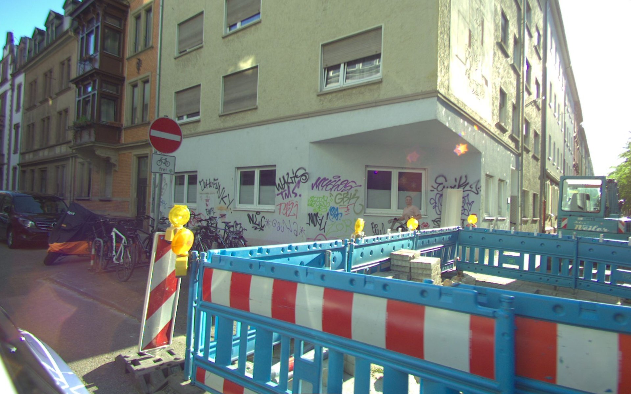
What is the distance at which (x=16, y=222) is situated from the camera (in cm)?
992

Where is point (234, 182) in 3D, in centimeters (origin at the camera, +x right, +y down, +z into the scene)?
(-249, -44, 1080)

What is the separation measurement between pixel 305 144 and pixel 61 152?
63.3ft

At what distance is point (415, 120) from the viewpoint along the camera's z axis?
23.8 ft

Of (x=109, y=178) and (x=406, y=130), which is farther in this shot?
(x=109, y=178)

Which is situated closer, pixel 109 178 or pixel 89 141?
pixel 89 141

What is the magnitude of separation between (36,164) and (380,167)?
25132 millimetres

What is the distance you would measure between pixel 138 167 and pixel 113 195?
231 centimetres

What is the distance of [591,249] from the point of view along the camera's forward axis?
6.11 meters

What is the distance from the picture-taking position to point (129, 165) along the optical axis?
1512 cm

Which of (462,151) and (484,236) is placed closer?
(484,236)

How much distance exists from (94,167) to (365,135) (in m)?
15.3

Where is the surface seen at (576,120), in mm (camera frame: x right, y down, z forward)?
(34527, -9523, 42496)

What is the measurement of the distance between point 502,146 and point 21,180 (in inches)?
1286

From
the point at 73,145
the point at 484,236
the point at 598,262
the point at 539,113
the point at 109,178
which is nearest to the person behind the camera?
the point at 598,262

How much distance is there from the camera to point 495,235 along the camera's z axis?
7047 millimetres

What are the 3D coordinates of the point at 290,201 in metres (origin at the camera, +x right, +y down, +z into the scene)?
(-0.58, 0.14, 9.30)

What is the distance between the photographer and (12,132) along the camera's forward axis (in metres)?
27.7

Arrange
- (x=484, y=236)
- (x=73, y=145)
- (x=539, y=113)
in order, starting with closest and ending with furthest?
(x=484, y=236)
(x=539, y=113)
(x=73, y=145)

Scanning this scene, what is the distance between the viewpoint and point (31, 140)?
24.7 m

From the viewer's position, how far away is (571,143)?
34.6 meters

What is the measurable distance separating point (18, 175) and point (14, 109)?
6196 millimetres

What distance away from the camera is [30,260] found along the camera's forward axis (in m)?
8.32
